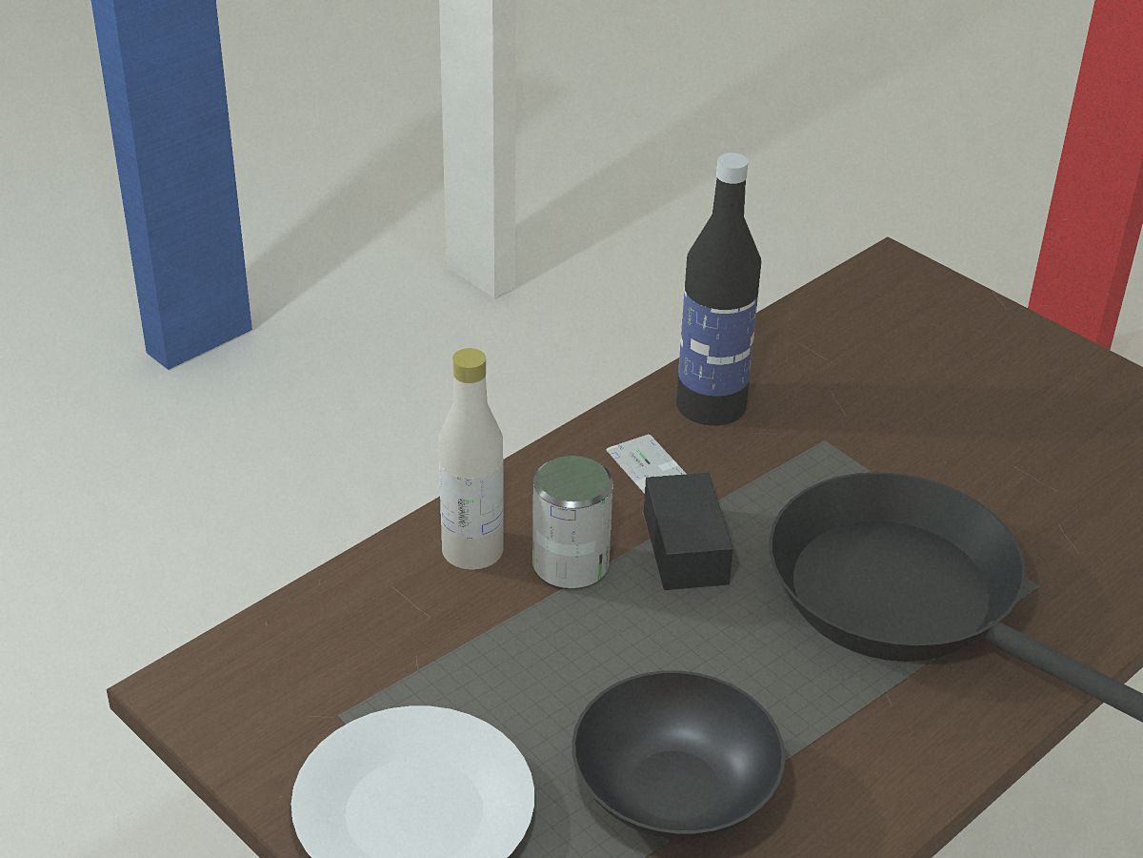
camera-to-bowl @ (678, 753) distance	1.55m
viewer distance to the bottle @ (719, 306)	1.82m
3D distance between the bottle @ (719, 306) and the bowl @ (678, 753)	0.49m
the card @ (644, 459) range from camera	1.87m
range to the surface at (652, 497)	1.75m
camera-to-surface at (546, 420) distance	2.94m
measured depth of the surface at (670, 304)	3.21m
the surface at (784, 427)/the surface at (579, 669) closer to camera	the surface at (579, 669)
